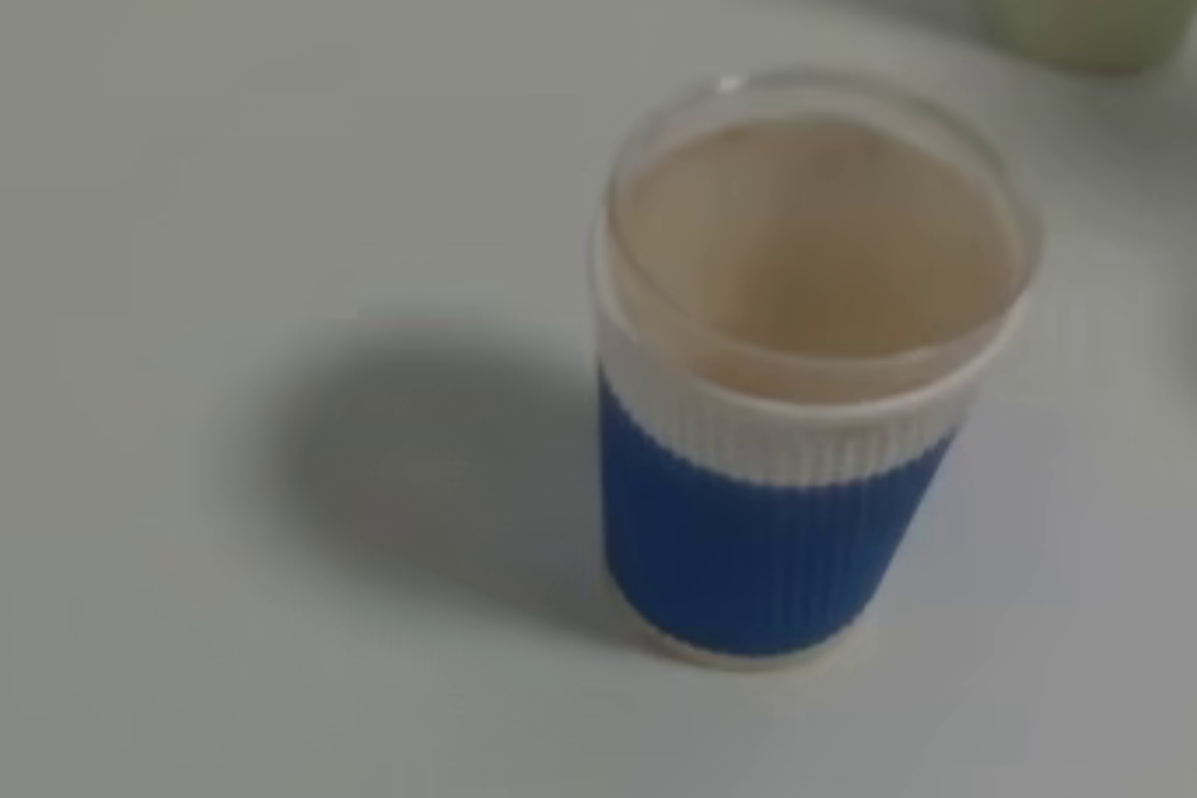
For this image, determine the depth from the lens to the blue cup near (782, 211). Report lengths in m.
The blue cup near (782, 211) is at a depth of 0.230 m.
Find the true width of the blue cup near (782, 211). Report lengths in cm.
For the blue cup near (782, 211), the width is 4.4 cm.
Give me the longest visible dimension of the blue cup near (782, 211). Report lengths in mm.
At its longest, the blue cup near (782, 211) measures roughly 70 mm.
